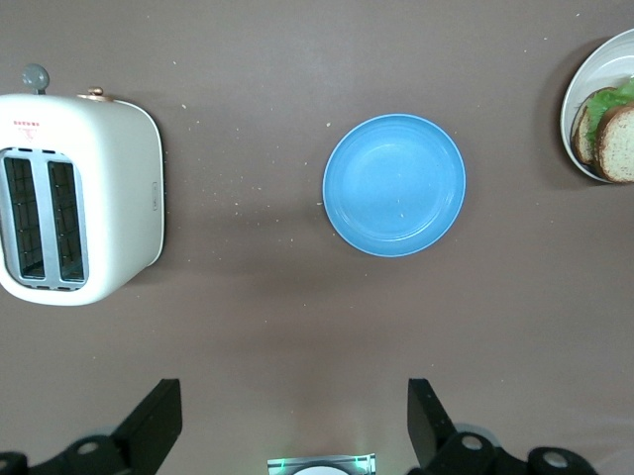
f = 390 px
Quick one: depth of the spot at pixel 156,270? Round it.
about 59 cm

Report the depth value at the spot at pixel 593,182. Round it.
about 56 cm

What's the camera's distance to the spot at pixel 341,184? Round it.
about 54 cm

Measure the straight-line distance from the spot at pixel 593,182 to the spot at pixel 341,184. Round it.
about 37 cm

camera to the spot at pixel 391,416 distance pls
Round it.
about 67 cm

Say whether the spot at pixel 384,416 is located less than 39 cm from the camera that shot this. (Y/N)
N

